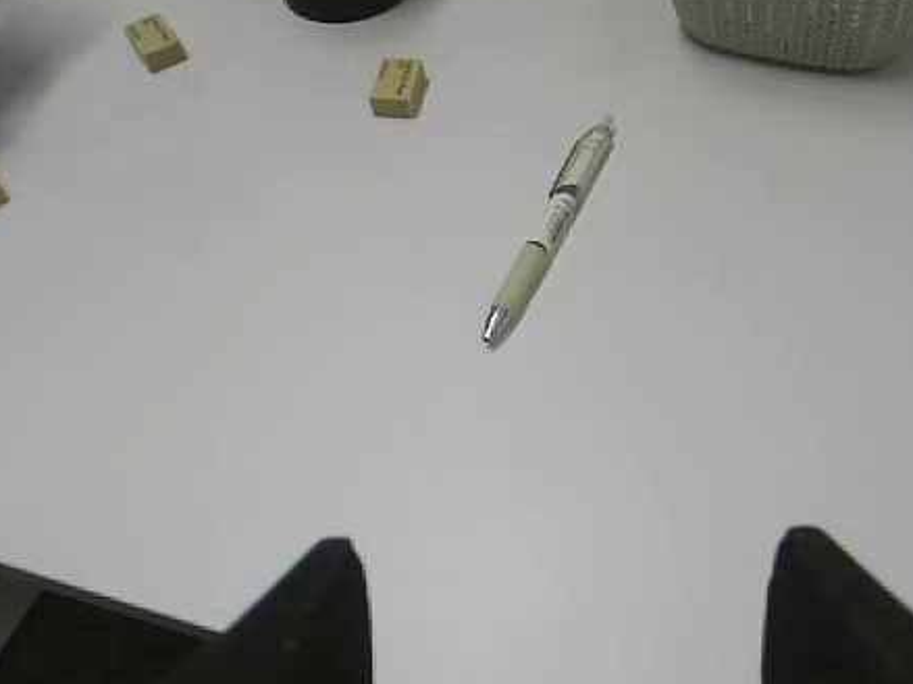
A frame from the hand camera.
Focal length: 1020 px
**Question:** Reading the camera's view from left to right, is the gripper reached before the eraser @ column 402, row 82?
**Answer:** no

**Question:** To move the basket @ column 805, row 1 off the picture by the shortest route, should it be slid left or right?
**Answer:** right

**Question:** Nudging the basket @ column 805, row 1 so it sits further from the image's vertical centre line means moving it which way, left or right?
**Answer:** right

